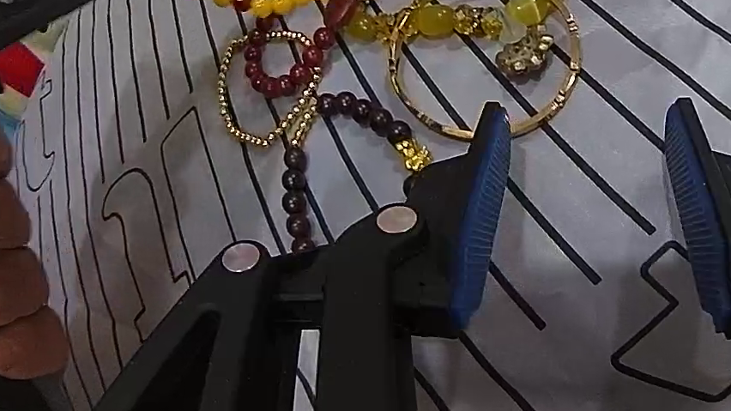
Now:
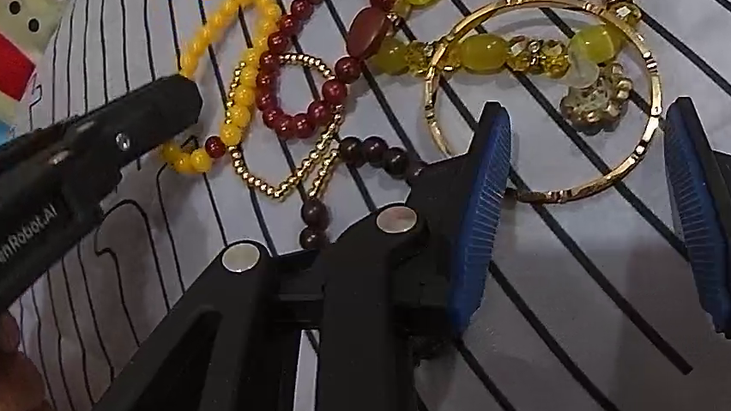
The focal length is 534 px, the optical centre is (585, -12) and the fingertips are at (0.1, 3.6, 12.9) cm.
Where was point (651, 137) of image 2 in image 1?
[571, 87]
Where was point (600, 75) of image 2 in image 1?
[527, 33]
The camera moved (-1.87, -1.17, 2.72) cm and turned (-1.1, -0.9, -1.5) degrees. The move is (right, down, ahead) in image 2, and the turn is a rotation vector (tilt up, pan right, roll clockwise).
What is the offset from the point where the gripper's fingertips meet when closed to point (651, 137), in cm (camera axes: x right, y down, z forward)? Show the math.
Same point in image 1: (571, 87)
Lens distortion: small
Without the rotation = (571, 87) rotated by (1.1, 0.9, 1.5) degrees = (577, 76)
Shift in x = 577 - 651 = -74 px
Pixels from centre = 577 - 585 = -8 px
Depth = (focal length * move right - pixels from centre * move ahead) / shift = (534 * (-1.87) - (-8) * 2.72) / (-74) = (-998.58 - (-21.76)) / (-74) = -976.82 / (-74) = 13.2 cm
Right of the camera = (x - centre x) * depth / focal length = (651 - 585) * 13.2 / 534 = 1.6 cm
Down from the camera = (y - centre y) * depth / focal length = (137 - (-12)) * 13.2 / 534 = 3.7 cm
From the fingertips = (right, down, depth) - fingertips = (1.6, 3.7, 13.2) - (0.1, 3.6, 12.9) = (1.5, 0.1, 0.3) cm
If I closed now, would that point be between the fingertips? yes
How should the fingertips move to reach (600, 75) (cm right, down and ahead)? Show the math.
Same point in image 1: (527, 33)
Lens distortion: small
Without the rotation = (527, 33) rotated by (1.1, 0.9, 1.5) degrees = (535, 21)
Shift in x = 535 - 600 = -65 px
Pixels from centre = 535 - 585 = -50 px
Depth = (focal length * move right - pixels from centre * move ahead) / shift = (534 * (-1.87) - (-50) * 2.72) / (-65) = (-998.58 - (-136)) / (-65) = -862.58 / (-65) = 13.3 cm
Right of the camera = (x - centre x) * depth / focal length = (600 - 585) * 13.3 / 534 = 0.4 cm
Down from the camera = (y - centre y) * depth / focal length = (75 - (-12)) * 13.3 / 534 = 2.2 cm
From the fingertips = (right, down, depth) - fingertips = (0.4, 2.2, 13.3) - (0.1, 3.6, 12.9) = (0.3, -1.4, 0.4) cm
If I closed now, would that point be between the fingertips? maybe
